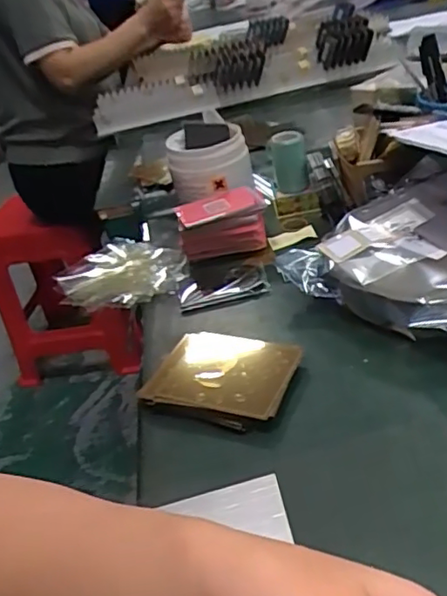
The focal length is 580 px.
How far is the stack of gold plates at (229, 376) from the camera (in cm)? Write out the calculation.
Endpoints: (163, 359), (285, 394)
True size ≈ 10.3 cm
Size in the image = √((285 − 163)² + (394 − 359)²) = 127 px
Distance from the camera = focal length × true size ÷ size in the image = 580 × 10.3 ÷ 127 = 47.0 cm
